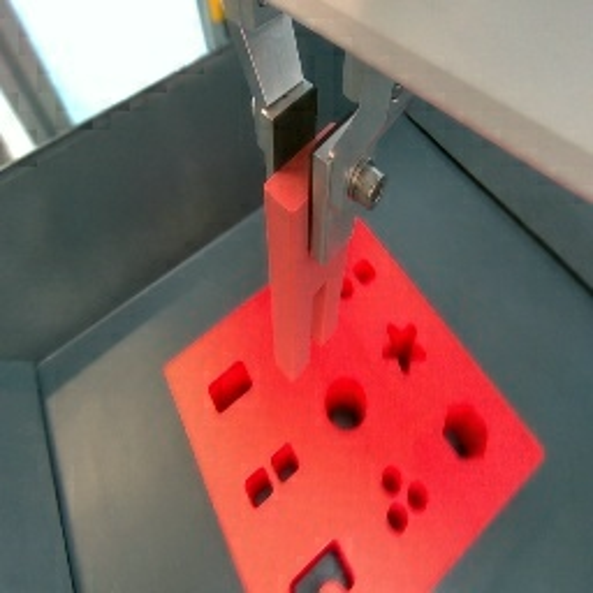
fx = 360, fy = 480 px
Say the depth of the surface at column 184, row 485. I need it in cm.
33.4
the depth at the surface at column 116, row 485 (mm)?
338
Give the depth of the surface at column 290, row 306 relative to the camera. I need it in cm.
16.3
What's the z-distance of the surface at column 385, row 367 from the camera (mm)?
314
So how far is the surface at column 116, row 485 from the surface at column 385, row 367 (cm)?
26.2
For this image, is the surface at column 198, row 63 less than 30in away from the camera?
Yes.
